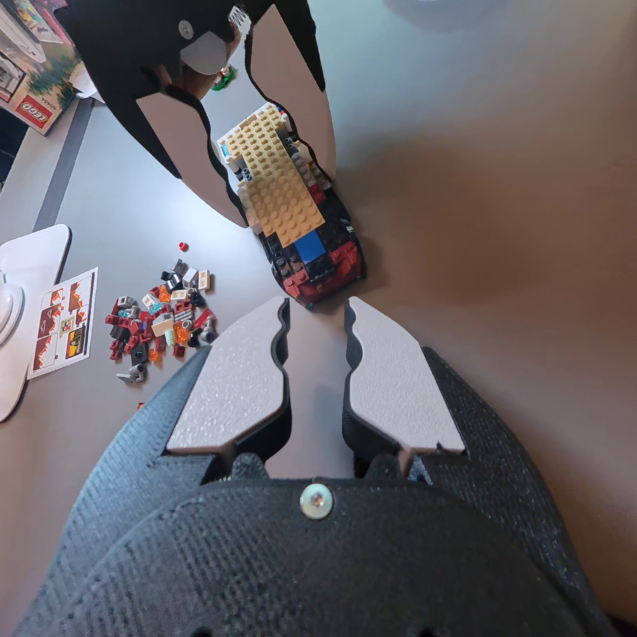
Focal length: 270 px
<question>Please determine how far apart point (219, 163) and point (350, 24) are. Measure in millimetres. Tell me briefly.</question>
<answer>Close to 201 mm.</answer>
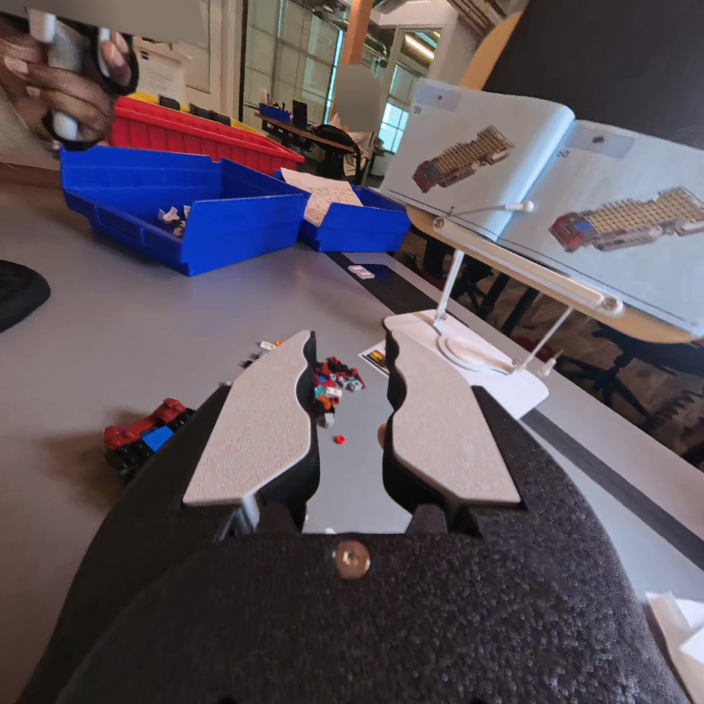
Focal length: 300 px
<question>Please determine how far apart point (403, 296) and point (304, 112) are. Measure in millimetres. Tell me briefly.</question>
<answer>Close to 3561 mm.</answer>
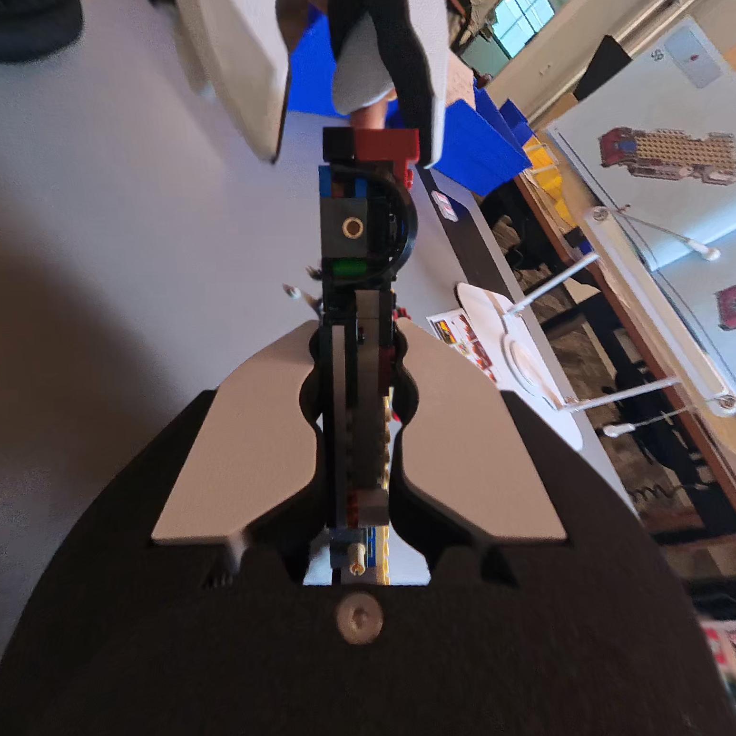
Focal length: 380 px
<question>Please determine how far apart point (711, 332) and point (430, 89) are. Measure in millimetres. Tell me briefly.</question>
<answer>Close to 335 mm.</answer>
